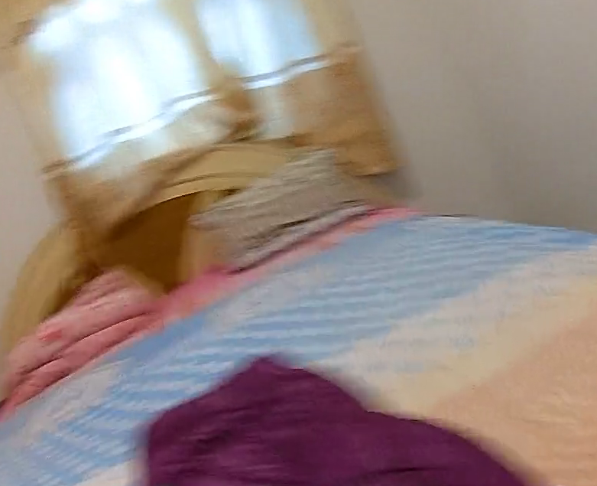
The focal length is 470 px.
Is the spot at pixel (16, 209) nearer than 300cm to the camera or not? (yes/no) Yes.
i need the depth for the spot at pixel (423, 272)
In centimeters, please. Roughly 82.8cm.
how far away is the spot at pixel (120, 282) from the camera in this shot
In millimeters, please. 1755mm from the camera.
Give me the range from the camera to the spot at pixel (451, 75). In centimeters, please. 207.0cm from the camera.
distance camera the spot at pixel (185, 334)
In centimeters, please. Close to 110.4cm.
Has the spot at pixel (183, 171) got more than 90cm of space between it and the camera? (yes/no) Yes.
